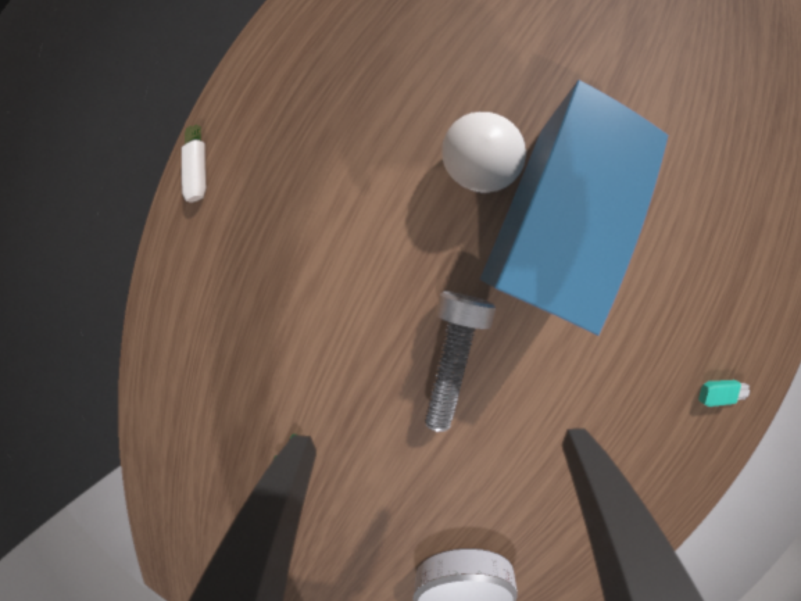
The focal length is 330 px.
Query: What is the full left/right, up/down, forward/back move of the jaws toward the can at (464, 586) in cm? Format: JSON Positive means right and up and forward.
Result: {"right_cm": 2.2, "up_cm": -19.3, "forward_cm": 1.0}
Query: Horizontally speaking, is the ball at (483, 151) right of the tool tip? Format: JSON
Result: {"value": true}
Query: is the plug at (722, 393) left of the jaws
Format: JSON
Result: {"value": false}
